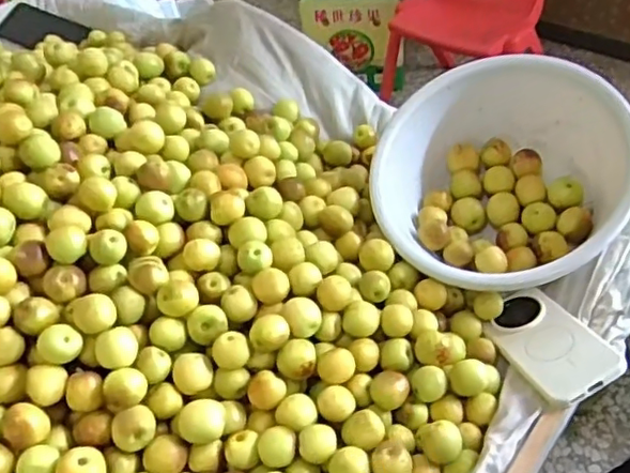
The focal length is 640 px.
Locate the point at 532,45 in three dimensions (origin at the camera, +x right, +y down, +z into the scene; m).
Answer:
(0.484, -0.426, 1.388)

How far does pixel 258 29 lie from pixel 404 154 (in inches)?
11.98

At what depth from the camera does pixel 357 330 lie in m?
0.613

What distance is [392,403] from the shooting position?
581 mm

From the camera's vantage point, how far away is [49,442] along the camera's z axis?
1.815ft

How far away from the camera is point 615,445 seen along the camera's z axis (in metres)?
0.944

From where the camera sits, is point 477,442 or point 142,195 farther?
point 142,195

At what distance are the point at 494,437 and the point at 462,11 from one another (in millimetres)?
1221

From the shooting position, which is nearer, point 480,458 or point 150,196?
point 480,458

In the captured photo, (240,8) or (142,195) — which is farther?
(240,8)

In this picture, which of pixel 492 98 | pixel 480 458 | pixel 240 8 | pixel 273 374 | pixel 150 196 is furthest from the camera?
pixel 240 8

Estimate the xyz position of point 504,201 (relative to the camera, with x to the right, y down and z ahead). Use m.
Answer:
(0.224, -0.041, 0.739)

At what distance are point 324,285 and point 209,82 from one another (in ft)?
1.333

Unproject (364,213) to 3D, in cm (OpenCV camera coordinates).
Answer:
(5.8, -2.7, 74.7)

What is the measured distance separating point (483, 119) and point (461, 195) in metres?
0.104

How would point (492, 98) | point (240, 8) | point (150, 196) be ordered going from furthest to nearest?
point (240, 8) → point (492, 98) → point (150, 196)

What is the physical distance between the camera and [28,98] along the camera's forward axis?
73.3cm

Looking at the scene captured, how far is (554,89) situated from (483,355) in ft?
1.079

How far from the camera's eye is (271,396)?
574 millimetres

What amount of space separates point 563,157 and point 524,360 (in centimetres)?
29.3

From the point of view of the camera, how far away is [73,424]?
571 millimetres

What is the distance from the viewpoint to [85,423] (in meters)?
0.566

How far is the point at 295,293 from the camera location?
62.1 centimetres
